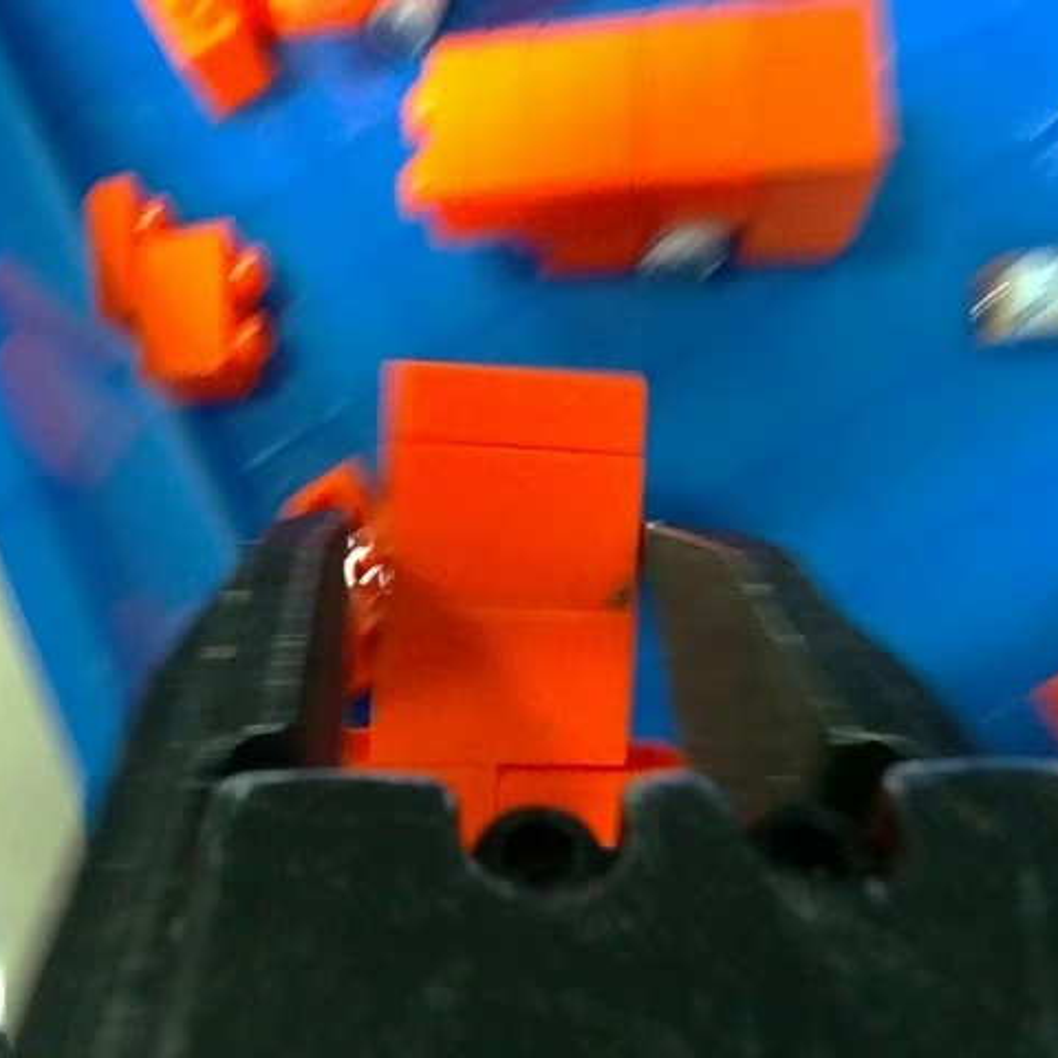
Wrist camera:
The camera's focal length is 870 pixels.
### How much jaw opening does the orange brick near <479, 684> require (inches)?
0.8

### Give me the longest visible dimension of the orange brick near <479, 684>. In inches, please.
1.3

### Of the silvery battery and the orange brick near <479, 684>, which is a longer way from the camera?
silvery battery

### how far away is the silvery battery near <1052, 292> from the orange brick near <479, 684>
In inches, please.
4.6

